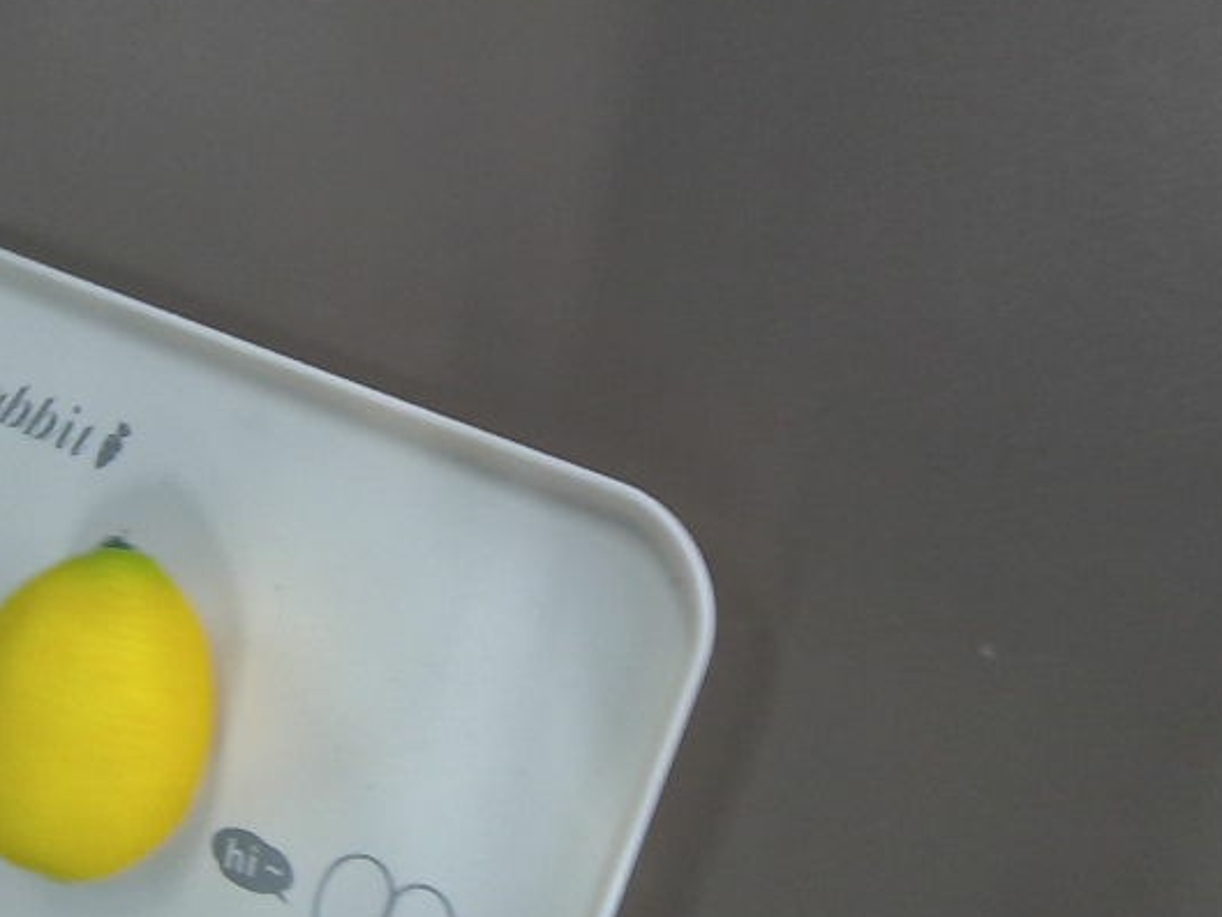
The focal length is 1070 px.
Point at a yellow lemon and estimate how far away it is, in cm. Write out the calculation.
Pixel: (82, 742)
Edges: (26, 867), (150, 559)
Size in pixels = √((150 - 26)² + (867 - 559)²) = 332 px
Physical size ≈ 8.8 cm
Distance = focal length × physical size / size in pixels = 1070 × 8.8 / 332 = 28.4 cm
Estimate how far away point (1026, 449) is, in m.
0.245
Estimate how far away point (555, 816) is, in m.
0.277
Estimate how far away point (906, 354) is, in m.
0.254
